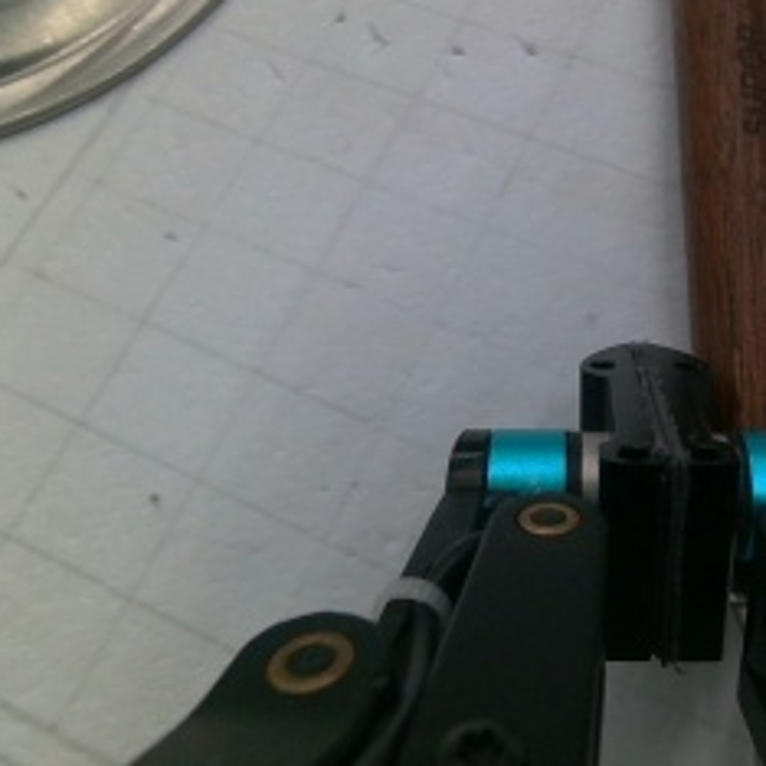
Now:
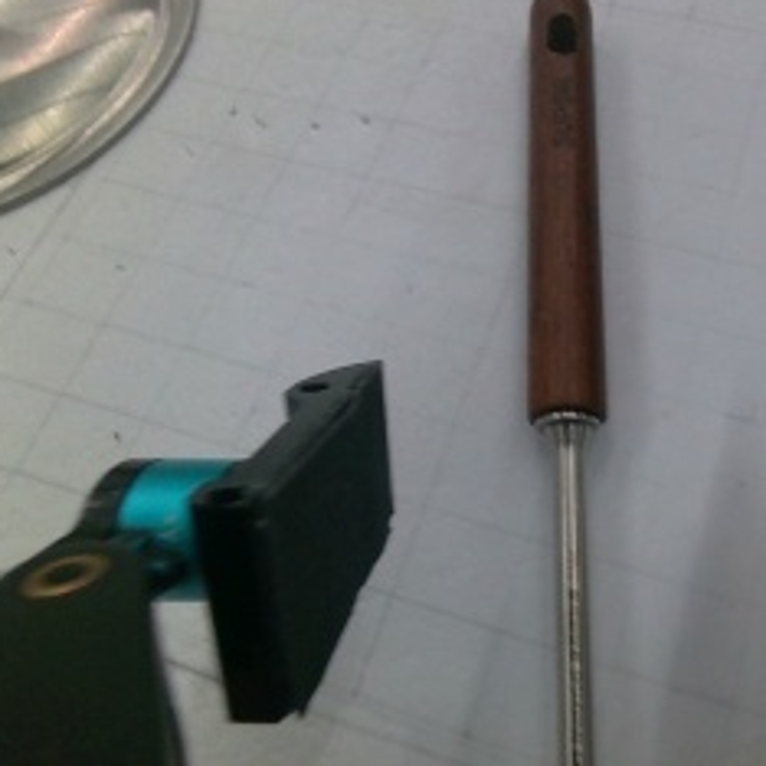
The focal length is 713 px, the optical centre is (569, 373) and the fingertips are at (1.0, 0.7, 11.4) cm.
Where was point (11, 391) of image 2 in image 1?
[9, 408]
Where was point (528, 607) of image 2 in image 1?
out of view
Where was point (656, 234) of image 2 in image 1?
out of view
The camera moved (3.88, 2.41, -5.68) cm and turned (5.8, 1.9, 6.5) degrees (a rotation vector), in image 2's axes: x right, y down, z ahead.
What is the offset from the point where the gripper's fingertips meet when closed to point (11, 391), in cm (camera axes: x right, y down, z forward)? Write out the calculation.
Match in image 1: (9, 408)
Lens distortion: small
With the camera's turn undone = (9, 408) rotated by (-5.8, -1.9, -6.5) degrees = (-27, 550)
Shift in y = 550 - 391 = 159 px
Pixels from centre = 550 - 373 = 177 px
Depth = (focal length × move down - pixels from centre × move ahead) / shift = (713 × 2.41 - 177 × (-5.68)) / 159 = (1718.33 - (-1005.36)) / 159 = 2723.69 / 159 = 17.1 cm
Right of the camera = (x - centre x) × depth / focal length = (11 - 569) × 17.1 / 713 = -13.4 cm
Down from the camera = (y - centre y) × depth / focal length = (391 - 373) × 17.1 / 713 = 0.4 cm
Offset = (right, down, depth) - fingertips = (-13.4, 0.4, 17.1) - (1.0, 0.7, 11.4) = (-14.4, -0.3, 5.7) cm
Between the fingers? no
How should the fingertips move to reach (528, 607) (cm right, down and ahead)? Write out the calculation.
Match in image 1: out of view, so can't triangulate
Depth by eye ≈ 14.6 cm
Right of the camera = (x - centre x) × depth / focal length = (528 - 569) × 14.6 / 713 = -0.8 cm
Down from the camera = (y - centre y) × depth / focal length = (607 - 373) × 14.6 / 713 = 4.8 cm
Offset = (right, down, depth) - fingertips = (-0.8, 4.8, 14.6) - (1.0, 0.7, 11.4) = (-1.8, 4.1, 3.2) cm
Between the fingers? no
